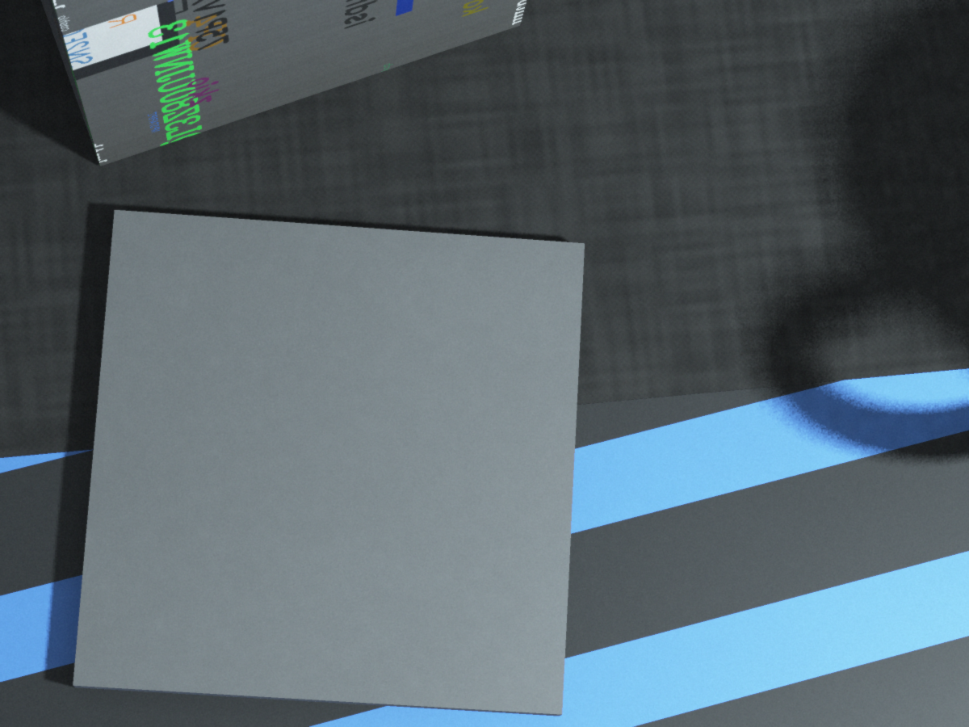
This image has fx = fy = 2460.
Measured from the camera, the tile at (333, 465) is 19.8 inches away.
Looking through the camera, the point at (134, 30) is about 17.5 inches away.
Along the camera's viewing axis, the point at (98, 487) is 19.6 inches out.
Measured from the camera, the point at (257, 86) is 19.8 inches away.
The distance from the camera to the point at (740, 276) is 20.6 inches.
